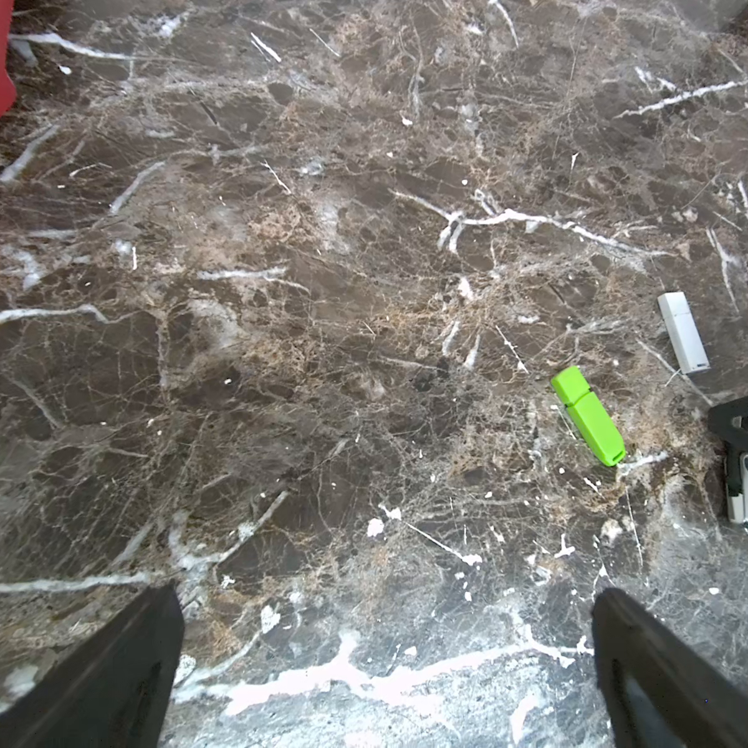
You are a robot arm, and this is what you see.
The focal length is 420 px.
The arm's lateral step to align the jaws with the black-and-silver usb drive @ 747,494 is 239 mm right.
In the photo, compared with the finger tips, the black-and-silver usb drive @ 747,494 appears higher.
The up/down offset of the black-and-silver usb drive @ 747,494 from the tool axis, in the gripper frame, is 101 mm down.
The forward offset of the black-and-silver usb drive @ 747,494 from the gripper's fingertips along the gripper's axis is 147 mm.
